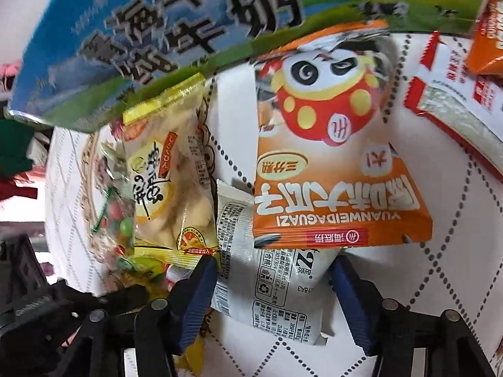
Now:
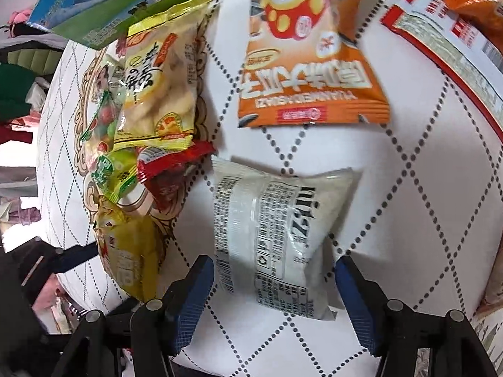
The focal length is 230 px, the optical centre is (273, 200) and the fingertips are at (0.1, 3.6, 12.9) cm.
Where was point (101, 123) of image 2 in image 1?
[112, 221]
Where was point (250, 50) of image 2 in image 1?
[263, 151]
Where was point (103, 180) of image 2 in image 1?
[125, 274]
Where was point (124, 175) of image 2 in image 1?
[148, 273]
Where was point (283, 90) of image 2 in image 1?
[314, 209]
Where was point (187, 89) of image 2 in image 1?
[201, 193]
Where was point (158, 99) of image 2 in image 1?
[172, 207]
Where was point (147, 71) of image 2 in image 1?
[154, 183]
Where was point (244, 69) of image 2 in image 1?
[260, 178]
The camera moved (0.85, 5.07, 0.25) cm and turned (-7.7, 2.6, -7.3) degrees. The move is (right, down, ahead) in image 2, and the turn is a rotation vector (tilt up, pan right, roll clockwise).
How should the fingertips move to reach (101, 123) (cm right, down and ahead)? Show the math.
Same point in image 1: (112, 221)
Lens distortion: too large to triangulate
Estimated depth ~ 16.7 cm
Right of the camera ~ -16.7 cm
Down from the camera ~ -7.5 cm
Offset = (right, down, depth) - fingertips = (-16.7, -7.5, 16.7) - (0.1, 3.6, 12.9) = (-16.8, -11.1, 3.8) cm
Would closing now pinch that exact spot? no
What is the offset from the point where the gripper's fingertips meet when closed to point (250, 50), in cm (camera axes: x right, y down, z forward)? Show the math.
Same point in image 1: (263, 151)
Lens distortion: too large to triangulate
Estimated depth ~ 11.8 cm
Right of the camera ~ -1.4 cm
Down from the camera ~ -9.1 cm
Offset = (right, down, depth) - fingertips = (-1.4, -9.1, 11.8) - (0.1, 3.6, 12.9) = (-1.5, -12.7, -1.1) cm
Would closing now pinch that exact spot? no
